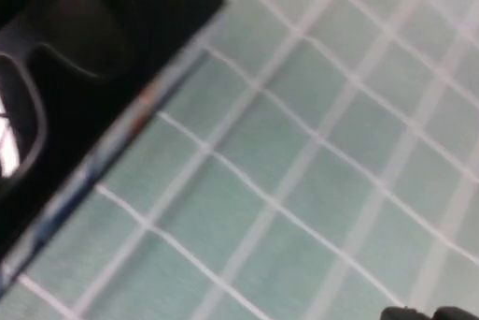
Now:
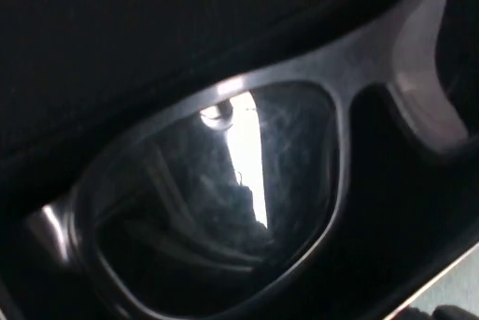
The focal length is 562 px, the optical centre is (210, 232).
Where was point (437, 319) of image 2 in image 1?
on the gripper
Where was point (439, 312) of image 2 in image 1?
on the gripper
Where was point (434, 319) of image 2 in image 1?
on the gripper
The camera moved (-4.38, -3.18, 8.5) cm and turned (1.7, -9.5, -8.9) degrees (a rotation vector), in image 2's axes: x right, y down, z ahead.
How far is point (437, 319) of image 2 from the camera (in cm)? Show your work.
Match in image 1: it moves with the camera, so can't triangulate
Estimated depth ~ 10.5 cm
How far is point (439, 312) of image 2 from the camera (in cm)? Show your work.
Match in image 1: it moves with the camera, so can't triangulate
Estimated depth ~ 11.1 cm
